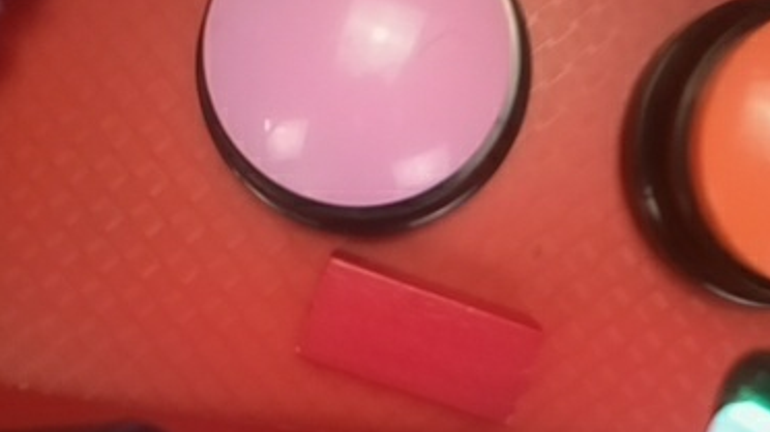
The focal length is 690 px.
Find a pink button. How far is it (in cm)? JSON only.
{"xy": [365, 52], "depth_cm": 15.9}
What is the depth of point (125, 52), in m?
0.18
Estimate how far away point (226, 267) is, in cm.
18.7
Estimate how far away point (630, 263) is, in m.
0.19
